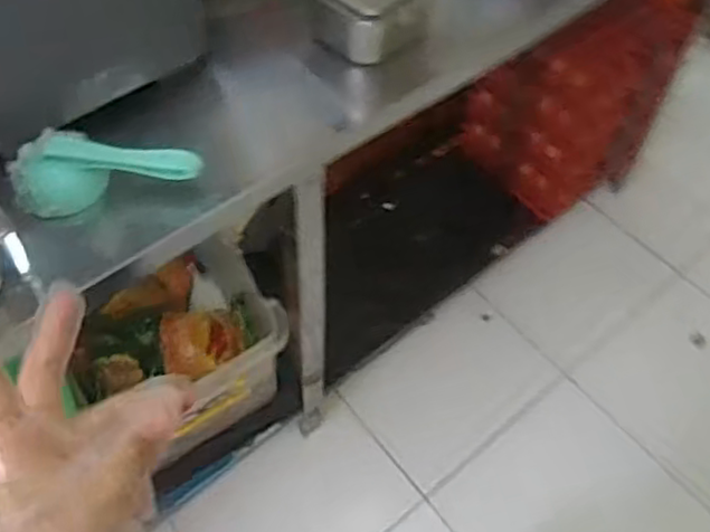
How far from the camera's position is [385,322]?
169.3 centimetres

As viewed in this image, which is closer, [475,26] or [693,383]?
[475,26]

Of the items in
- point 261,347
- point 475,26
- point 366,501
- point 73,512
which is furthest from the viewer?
point 366,501

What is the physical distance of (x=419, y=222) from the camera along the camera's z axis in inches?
65.14

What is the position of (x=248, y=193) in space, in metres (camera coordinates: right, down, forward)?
(-0.119, -0.082, 0.827)

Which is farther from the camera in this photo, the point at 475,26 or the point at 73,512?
the point at 475,26

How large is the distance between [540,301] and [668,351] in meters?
0.266

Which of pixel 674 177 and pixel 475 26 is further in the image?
pixel 674 177

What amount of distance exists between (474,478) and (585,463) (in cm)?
23.0

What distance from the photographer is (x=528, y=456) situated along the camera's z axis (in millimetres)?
1659

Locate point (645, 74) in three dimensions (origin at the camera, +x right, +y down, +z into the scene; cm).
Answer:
(53.7, -35.8, 138.6)

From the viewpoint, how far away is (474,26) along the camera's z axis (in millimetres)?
1000

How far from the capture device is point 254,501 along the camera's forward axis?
4.864 feet

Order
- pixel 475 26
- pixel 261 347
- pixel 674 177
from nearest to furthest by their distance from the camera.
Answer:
pixel 475 26, pixel 261 347, pixel 674 177

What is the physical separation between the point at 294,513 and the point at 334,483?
0.306 ft

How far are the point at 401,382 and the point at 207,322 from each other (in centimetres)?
54.1

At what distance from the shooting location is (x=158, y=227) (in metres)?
0.813

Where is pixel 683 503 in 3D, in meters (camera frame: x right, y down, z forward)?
(0.611, 0.434, 1.520)

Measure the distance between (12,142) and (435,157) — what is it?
3.260ft

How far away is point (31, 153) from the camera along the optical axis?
0.765 metres

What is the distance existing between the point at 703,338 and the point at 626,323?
15.3cm

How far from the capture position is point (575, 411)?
1616mm

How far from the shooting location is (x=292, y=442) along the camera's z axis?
1515 millimetres
